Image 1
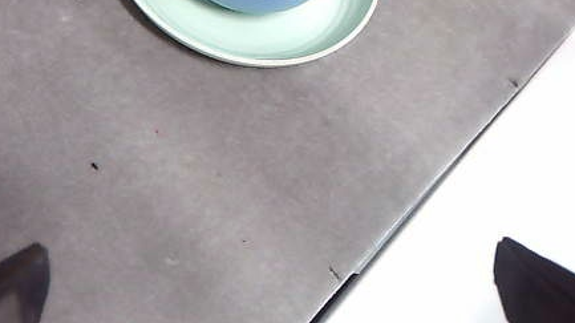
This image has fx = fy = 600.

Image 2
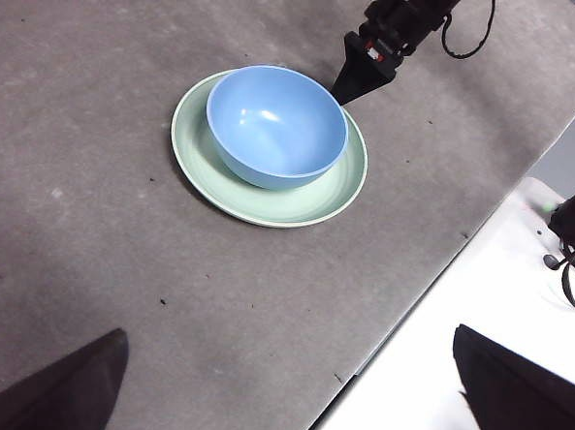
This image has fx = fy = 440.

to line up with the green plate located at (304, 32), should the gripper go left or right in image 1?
right

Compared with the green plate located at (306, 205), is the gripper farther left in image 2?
Yes

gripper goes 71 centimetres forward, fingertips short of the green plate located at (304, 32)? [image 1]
No

